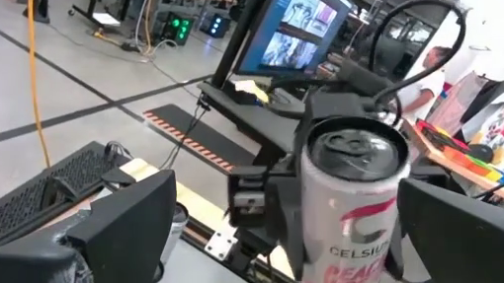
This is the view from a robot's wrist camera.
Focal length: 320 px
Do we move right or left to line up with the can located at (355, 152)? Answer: For the can located at (355, 152), it's right.
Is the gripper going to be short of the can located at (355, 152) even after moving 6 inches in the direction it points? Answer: No.
